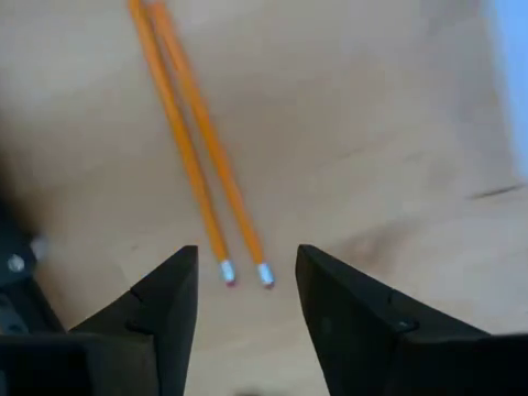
How far does the orange pencil at (x=151, y=50) sit to either side of the jaws?
A: right: 4 centimetres
B: left: 4 centimetres
B
How far ahead of the fingertips, along the approach axis, is the orange pencil at (x=151, y=50)?
A: 24 centimetres
B: 16 centimetres
C: 7 centimetres
D: 11 centimetres
D
Gripper-frame vertical error to the orange pencil at (x=151, y=50)?
A: up: 7 centimetres
B: down: 7 centimetres
A
